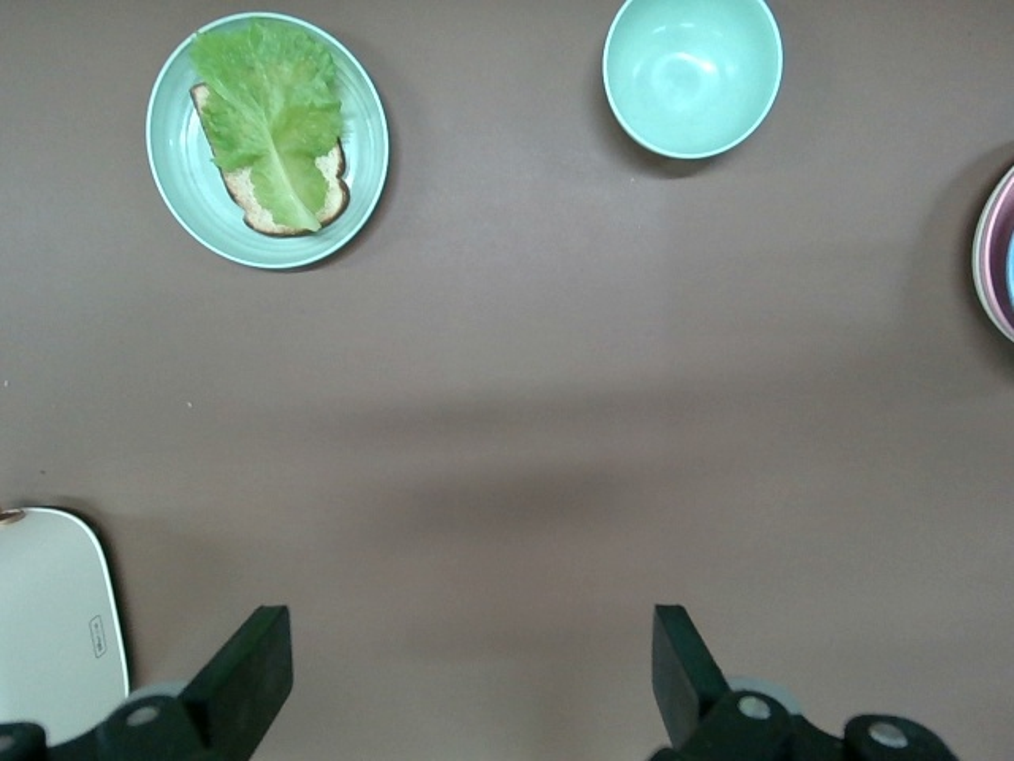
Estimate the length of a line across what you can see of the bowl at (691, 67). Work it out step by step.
Actual span: about 13.4 cm
Edges: (604, 79), (780, 79)
Span in pixels = 780 - 604 = 176 px
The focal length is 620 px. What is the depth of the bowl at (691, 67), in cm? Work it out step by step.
Depth = focal length * actual span / span in pixels = 620 * 13.4 / 176 = 47.2 cm
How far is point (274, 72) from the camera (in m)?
0.489
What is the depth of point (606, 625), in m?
0.593
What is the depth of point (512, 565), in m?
0.585
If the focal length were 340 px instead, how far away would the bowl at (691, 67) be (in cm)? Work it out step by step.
Depth = focal length * actual span / span in pixels = 340 * 13.4 / 176 = 25.9 cm
